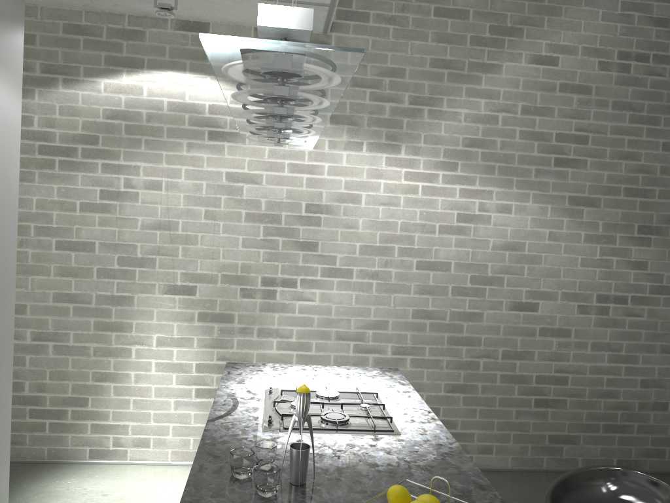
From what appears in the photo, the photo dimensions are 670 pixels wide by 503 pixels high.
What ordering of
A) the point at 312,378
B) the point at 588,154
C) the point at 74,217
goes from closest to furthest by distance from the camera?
the point at 312,378 → the point at 74,217 → the point at 588,154

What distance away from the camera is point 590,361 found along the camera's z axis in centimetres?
426

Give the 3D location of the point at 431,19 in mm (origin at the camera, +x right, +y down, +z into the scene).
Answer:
(664, -1595, 3990)

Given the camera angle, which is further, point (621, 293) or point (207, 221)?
point (621, 293)

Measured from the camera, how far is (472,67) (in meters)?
4.04

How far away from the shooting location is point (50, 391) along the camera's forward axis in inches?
153

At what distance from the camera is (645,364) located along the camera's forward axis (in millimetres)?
4308

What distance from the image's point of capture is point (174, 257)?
12.8 ft

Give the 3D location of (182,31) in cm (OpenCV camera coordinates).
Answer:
(-100, -145, 383)

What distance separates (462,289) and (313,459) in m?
2.63

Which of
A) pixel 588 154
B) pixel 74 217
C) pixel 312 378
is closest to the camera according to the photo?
pixel 312 378

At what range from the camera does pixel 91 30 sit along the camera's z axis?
3769 millimetres

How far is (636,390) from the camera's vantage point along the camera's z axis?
431 cm

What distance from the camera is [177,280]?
3920 millimetres

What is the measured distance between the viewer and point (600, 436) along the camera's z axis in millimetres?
4305

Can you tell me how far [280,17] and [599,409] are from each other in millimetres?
4154

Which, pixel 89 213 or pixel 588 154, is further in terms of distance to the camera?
pixel 588 154

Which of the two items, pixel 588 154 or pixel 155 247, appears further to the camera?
pixel 588 154

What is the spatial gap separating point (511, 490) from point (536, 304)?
4.23 ft

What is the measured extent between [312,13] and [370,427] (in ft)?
5.07

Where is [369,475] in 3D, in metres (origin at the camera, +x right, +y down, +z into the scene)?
(0.10, 0.68, 1.75)

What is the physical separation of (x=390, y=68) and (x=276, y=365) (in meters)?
2.20

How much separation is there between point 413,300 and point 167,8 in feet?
7.97
